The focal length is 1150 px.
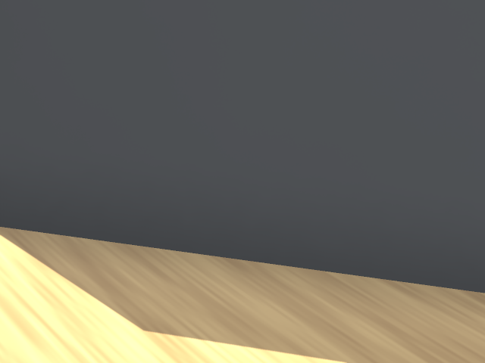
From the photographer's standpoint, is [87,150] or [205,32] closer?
[205,32]

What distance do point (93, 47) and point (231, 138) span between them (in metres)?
0.066

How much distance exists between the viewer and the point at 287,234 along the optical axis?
460 mm

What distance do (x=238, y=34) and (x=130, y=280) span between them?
0.103m

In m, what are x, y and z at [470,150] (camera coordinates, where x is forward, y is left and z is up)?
(0.429, -0.085, 0.011)

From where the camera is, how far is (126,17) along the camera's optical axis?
0.453m

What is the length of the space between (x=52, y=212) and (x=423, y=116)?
163mm

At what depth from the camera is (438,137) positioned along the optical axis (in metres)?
0.431

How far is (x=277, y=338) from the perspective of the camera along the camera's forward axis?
15.75 inches

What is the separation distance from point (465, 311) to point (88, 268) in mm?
147

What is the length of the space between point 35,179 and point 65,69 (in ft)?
0.168

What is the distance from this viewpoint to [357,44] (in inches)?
16.92

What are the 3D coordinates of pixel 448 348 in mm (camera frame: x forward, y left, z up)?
(396, -71, -57)

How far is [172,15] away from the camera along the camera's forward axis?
448 mm

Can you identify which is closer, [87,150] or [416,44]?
[416,44]

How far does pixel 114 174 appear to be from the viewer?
0.475 metres

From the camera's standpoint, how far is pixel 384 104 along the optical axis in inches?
17.06

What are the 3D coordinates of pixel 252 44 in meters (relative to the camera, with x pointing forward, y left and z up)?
(0.442, -0.004, 0.053)

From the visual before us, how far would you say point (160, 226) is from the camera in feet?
1.561

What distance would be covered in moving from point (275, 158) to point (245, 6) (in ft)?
0.198
